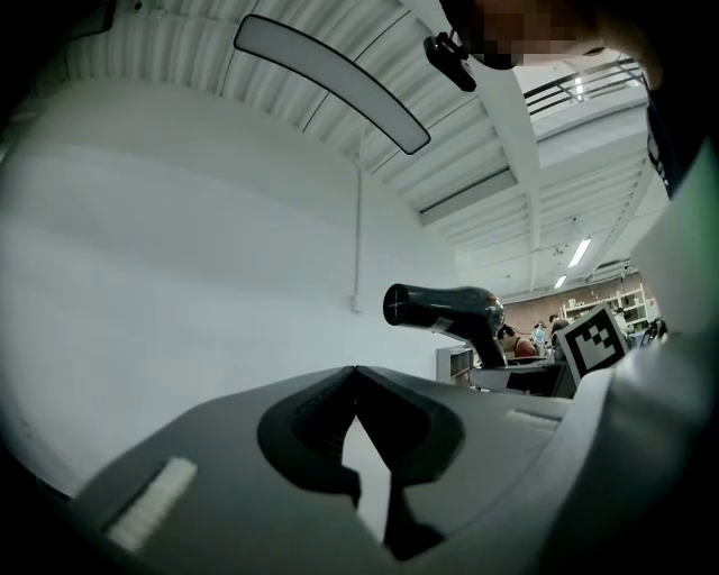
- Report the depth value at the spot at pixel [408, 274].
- 4.6 ft
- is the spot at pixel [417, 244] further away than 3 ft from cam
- Yes
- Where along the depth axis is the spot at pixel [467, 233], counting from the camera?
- 7.4 ft
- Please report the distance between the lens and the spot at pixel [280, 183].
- 2.6 ft
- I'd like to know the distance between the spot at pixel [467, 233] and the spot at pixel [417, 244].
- 4.1 ft
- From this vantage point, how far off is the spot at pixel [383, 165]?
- 4.5 ft
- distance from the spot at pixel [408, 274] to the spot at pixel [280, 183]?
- 3.8 ft
